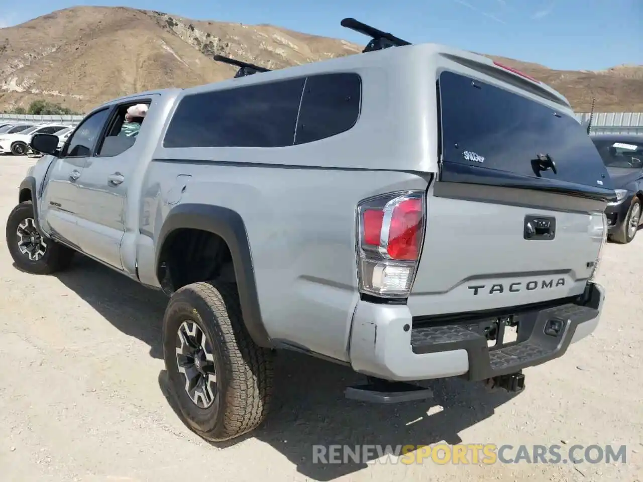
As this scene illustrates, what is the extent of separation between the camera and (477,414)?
131 inches

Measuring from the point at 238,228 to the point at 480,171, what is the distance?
1.17m

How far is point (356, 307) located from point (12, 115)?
49.7 metres

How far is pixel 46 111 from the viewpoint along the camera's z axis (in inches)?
2076

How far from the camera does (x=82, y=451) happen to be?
277cm

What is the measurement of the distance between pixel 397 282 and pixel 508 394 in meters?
2.00

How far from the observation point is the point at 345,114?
2381mm

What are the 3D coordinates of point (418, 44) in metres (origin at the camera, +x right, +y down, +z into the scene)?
(0.42, -0.85, 2.26)

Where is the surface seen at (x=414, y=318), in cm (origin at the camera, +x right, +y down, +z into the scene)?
(40, 33, 223)

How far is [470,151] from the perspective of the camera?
2279 mm

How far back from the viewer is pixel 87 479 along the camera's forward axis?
257 centimetres

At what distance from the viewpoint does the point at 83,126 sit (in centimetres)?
482

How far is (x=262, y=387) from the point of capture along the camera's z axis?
2.70 m

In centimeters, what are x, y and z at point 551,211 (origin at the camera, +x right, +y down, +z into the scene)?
(115, -15, 261)

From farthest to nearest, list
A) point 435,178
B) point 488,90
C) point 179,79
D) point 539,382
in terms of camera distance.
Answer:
point 179,79 → point 539,382 → point 488,90 → point 435,178

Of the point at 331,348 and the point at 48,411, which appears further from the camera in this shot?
the point at 48,411

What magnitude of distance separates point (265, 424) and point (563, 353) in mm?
1714

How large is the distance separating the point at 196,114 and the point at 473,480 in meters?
2.70

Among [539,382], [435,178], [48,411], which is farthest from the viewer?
[539,382]

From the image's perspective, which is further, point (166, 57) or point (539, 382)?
point (166, 57)

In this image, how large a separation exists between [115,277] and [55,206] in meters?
1.19

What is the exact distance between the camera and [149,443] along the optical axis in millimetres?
2861
